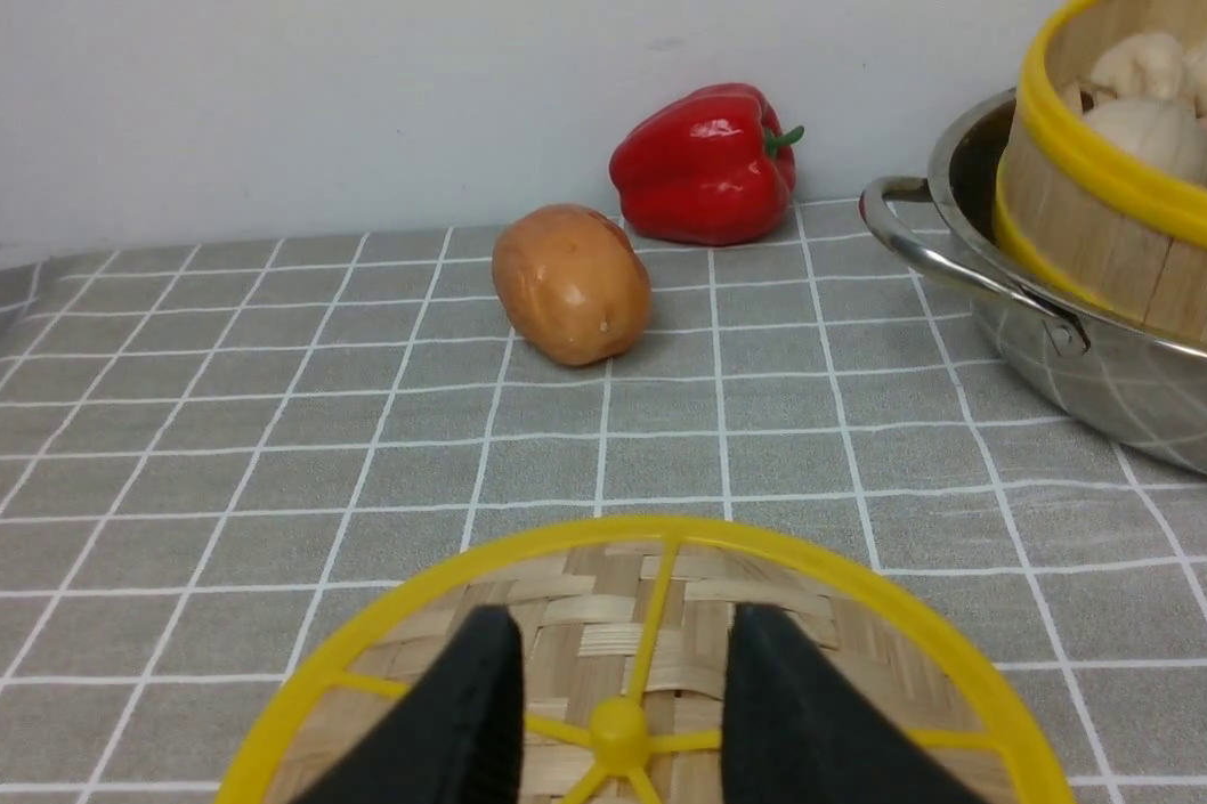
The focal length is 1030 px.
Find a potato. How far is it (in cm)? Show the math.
Location: (572, 283)
Edges: (530, 212), (613, 356)
Span in the image = √((613 − 530)² + (356 − 212)²) = 166 px
Real span ≈ 6.7 cm
Depth = focal length × real span ÷ span in the image = 1030 × 6.7 ÷ 166 = 41.6 cm
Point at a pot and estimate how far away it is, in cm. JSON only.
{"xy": [1123, 389], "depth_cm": 31.8}
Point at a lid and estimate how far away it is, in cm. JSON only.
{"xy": [598, 594], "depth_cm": 30.0}
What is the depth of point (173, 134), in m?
0.50
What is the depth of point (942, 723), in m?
0.26
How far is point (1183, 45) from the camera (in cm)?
37.5
